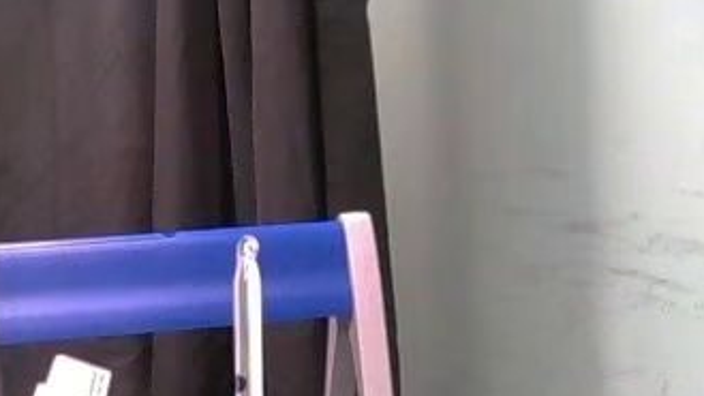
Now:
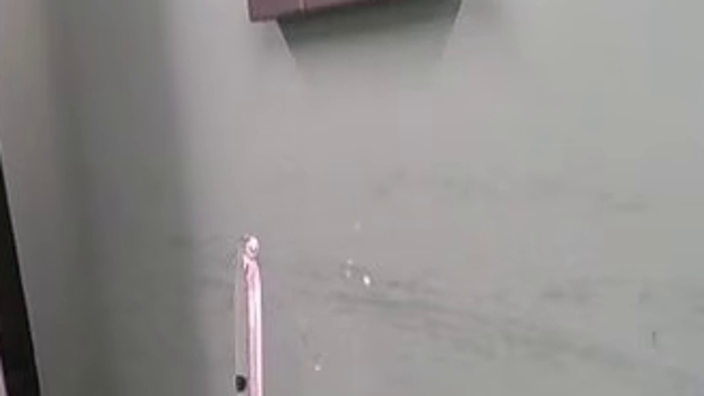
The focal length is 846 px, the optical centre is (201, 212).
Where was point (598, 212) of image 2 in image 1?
out of view
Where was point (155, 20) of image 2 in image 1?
out of view
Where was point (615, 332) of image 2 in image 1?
out of view
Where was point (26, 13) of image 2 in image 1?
out of view
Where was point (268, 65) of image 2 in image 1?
out of view
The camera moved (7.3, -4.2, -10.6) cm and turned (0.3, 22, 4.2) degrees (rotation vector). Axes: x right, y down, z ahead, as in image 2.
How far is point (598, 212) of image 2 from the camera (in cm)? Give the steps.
Match in image 1: out of view, so can't triangulate
Estimated depth: about 69.2 cm
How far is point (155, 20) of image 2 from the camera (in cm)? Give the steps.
Match in image 1: out of view, so can't triangulate
Estimated depth: about 115.2 cm
